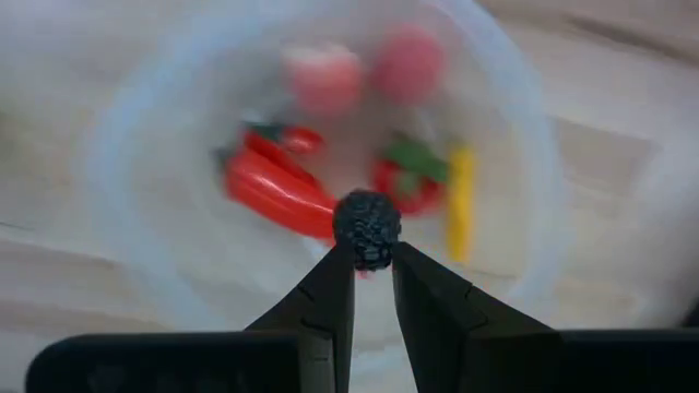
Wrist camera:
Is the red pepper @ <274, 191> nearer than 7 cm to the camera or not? no
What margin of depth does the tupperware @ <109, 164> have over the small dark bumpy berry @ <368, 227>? approximately 6.7 cm
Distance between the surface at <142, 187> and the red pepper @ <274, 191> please approximately 8.2 cm
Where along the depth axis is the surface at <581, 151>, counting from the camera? approximately 17.6 cm
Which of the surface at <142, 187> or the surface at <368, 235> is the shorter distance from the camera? the surface at <368, 235>
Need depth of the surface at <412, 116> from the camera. approximately 16.8 cm
